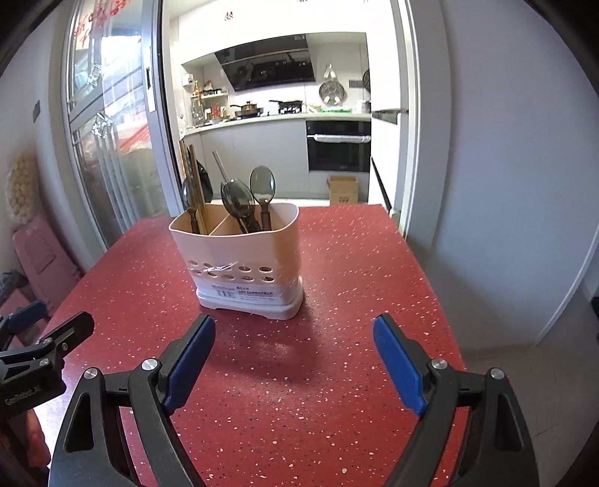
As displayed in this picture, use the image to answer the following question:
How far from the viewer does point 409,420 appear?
16.4 centimetres

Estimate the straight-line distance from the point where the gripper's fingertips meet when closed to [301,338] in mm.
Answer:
152

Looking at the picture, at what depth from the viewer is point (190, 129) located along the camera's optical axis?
182.1 cm

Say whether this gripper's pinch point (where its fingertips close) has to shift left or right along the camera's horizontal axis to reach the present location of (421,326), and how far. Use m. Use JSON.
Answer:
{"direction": "right", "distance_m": 0.165}

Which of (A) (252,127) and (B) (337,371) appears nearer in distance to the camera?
(B) (337,371)

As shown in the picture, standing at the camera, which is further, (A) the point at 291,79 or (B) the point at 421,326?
(A) the point at 291,79

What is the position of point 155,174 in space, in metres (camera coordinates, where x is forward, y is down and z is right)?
(0.721, -0.307, -0.522)

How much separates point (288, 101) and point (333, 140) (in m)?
0.618

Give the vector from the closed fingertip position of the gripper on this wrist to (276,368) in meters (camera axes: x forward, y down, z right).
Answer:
(0.105, 0.089, -0.021)

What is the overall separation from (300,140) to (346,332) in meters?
1.813

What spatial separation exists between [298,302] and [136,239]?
50.5 centimetres

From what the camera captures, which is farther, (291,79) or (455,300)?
(291,79)

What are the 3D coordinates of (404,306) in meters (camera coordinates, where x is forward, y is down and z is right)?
(0.289, 0.071, 0.153)

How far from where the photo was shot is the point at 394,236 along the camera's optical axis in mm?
437

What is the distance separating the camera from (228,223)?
27.1 cm

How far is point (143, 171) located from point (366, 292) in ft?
2.802

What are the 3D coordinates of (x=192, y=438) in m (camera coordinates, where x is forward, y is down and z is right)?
(0.161, 0.184, -0.102)

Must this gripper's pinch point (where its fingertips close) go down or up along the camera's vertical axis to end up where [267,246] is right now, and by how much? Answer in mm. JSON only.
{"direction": "up", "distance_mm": 46}

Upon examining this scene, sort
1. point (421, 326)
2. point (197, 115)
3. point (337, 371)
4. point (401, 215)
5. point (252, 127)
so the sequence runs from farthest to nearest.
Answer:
point (197, 115) → point (252, 127) → point (401, 215) → point (421, 326) → point (337, 371)

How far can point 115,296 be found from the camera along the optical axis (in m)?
0.340

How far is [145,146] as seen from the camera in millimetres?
644

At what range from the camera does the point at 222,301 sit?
299 millimetres

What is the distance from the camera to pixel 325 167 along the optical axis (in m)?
1.833

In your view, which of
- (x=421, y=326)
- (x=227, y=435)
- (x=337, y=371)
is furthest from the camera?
(x=421, y=326)

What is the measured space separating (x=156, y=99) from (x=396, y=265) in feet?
2.350

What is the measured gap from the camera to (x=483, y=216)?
378 mm

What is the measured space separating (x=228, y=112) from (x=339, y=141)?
50.41 inches
